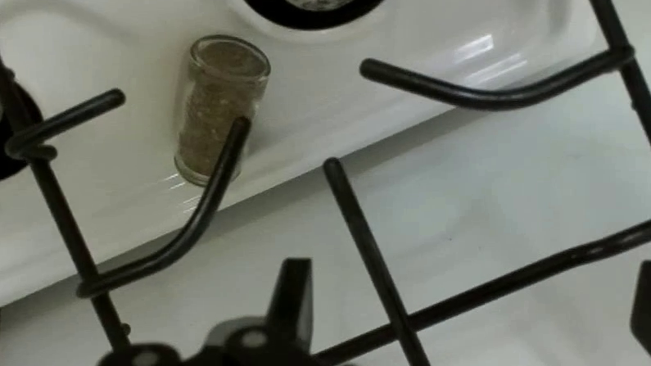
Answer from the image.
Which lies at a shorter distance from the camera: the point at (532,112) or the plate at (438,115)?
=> not found
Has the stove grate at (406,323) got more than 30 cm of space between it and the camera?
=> nope
